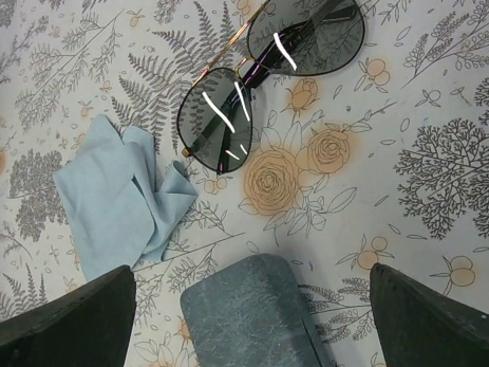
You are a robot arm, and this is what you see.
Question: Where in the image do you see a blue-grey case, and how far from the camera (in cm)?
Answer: (267, 356), 21.8 cm

